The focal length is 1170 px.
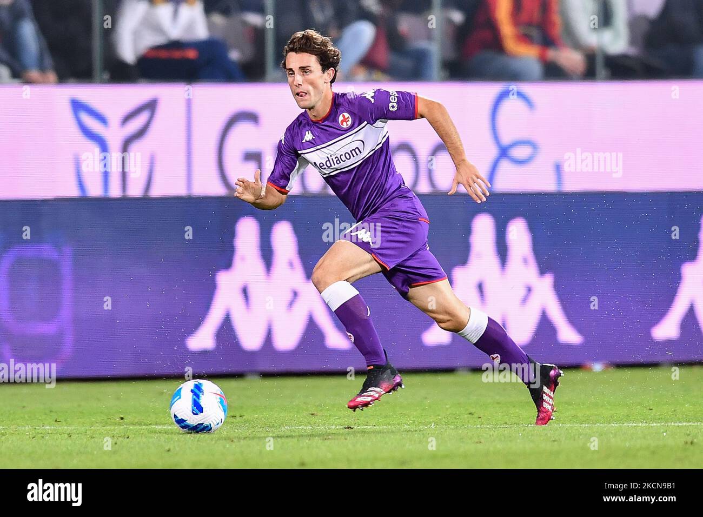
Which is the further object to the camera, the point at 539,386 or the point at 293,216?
the point at 293,216

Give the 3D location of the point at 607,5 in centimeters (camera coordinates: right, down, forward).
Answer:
(310, -307, 1412)

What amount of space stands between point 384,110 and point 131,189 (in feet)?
24.7

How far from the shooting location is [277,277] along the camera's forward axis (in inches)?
393

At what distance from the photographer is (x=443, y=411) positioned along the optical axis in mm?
7629

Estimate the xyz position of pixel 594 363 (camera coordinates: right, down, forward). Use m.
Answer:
(2.09, 0.90, 10.04)

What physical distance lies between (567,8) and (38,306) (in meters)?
7.61

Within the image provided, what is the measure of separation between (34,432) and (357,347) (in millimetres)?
1994

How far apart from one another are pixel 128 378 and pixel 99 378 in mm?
240

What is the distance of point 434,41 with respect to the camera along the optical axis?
45.9 feet

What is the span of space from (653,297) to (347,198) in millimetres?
4372

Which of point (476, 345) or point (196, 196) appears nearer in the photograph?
point (476, 345)

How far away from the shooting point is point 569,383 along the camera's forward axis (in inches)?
360

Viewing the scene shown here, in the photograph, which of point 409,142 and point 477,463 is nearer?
point 477,463

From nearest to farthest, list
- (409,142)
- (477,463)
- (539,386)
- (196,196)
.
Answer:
(477,463) → (539,386) → (196,196) → (409,142)

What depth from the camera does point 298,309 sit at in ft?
32.6

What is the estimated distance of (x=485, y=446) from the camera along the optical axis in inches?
218

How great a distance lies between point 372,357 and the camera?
6.26 metres

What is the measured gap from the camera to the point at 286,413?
7.62 m

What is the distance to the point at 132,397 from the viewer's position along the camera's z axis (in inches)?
345

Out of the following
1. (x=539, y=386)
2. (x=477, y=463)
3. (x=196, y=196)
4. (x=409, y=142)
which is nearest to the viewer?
(x=477, y=463)

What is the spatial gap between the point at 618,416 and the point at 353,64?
766 centimetres

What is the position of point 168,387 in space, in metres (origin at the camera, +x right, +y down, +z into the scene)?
(-1.47, 1.04, 9.39)
